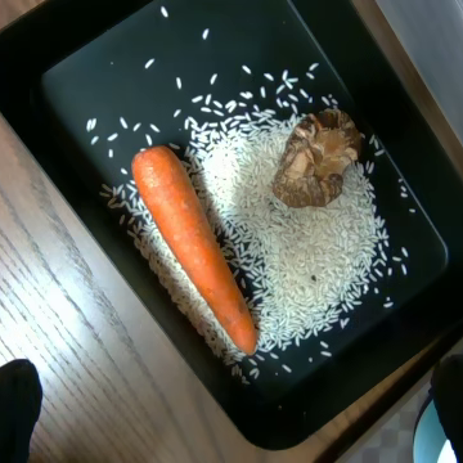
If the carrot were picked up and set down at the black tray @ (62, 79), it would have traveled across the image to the left.
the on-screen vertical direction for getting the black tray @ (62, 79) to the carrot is down
